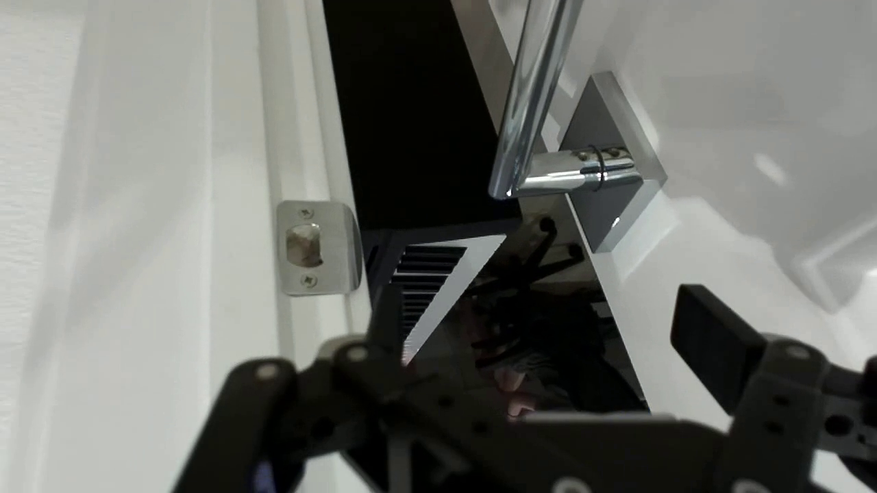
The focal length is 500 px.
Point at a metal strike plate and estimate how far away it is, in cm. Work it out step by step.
Pixel: (318, 230)
Endpoints: (316, 201), (322, 294)
Span in the image = sqrt((322 - 316)^2 + (294 - 201)^2) = 93 px
Actual span: about 4.7 cm
Depth = focal length * actual span / span in the image = 500 * 4.7 / 93 = 25.3 cm
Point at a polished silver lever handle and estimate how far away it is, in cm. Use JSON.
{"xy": [528, 173], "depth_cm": 24.5}
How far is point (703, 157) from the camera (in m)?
0.209
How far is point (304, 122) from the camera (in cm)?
26.9
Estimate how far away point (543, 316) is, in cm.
196.2
